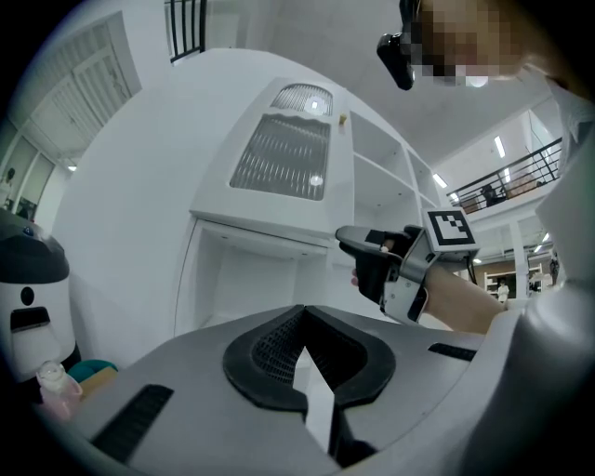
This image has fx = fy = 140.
the spot at pixel (x=399, y=150) distance from lens - 57.5 centimeters
the spot at pixel (x=393, y=180) depth estimate - 46.3 centimeters
distance between the spot at pixel (x=238, y=358) and the spot at pixel (x=393, y=180) - 62.8 centimeters
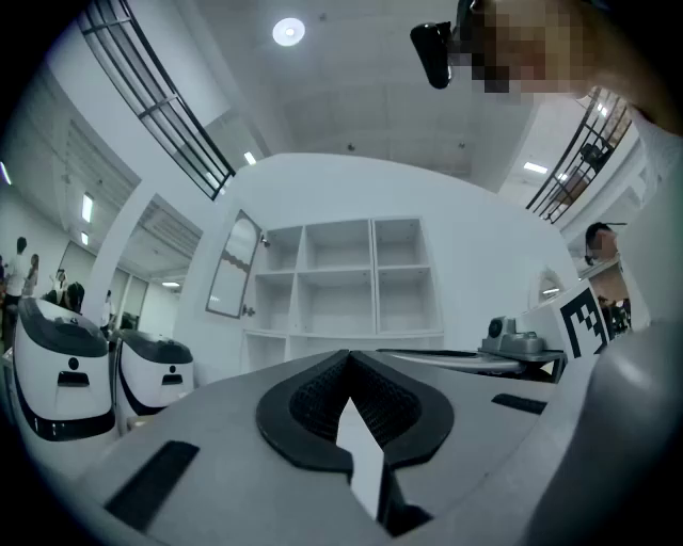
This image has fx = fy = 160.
the spot at pixel (x=425, y=318) distance from lens - 78.0 centimeters
the spot at pixel (x=481, y=259) depth estimate - 90.2 centimeters
distance between the spot at pixel (x=225, y=305) and the spot at pixel (x=335, y=318) - 59.1 centimeters
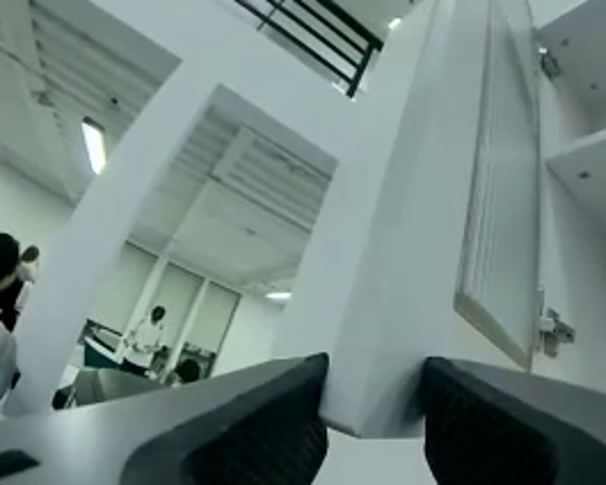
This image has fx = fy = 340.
the spot at pixel (x=346, y=24) distance from lens - 228.2 centimeters
the spot at pixel (x=383, y=348) depth estimate - 10.3 centimeters
distance between the spot at pixel (x=222, y=241) and the spot at pixel (x=346, y=24) - 275.2 centimeters
